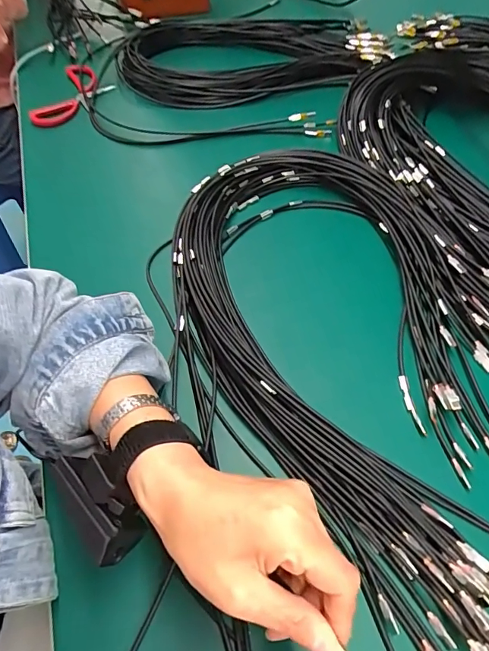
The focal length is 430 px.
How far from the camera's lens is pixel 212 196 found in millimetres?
526

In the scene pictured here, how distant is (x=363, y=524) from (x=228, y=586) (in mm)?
167

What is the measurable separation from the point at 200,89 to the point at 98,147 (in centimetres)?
18.5

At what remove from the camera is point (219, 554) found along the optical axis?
0.212 meters

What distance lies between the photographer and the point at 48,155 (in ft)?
2.232

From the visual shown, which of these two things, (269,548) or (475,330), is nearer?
(269,548)

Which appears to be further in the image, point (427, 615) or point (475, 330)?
point (475, 330)

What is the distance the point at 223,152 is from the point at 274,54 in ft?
0.942

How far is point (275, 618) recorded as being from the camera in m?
0.205

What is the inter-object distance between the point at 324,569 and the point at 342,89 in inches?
28.77

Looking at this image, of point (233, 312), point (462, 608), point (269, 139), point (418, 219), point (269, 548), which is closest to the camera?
point (269, 548)

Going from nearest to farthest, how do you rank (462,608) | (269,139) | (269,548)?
(269,548) → (462,608) → (269,139)

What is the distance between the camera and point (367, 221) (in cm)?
53.9

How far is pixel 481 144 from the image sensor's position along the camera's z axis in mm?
640

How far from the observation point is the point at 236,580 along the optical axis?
20.9cm

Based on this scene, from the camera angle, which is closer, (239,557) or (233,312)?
(239,557)

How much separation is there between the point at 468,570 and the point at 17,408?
34.8 centimetres

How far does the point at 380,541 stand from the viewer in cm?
33.0

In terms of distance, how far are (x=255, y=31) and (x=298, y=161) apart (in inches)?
15.52

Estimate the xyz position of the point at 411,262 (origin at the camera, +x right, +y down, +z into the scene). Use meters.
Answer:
(0.189, -0.072, 0.491)

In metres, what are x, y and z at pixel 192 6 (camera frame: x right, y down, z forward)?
(-0.106, -0.652, 0.888)

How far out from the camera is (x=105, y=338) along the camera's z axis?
0.333m

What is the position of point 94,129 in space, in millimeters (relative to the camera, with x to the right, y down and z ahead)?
(-223, -291, 645)
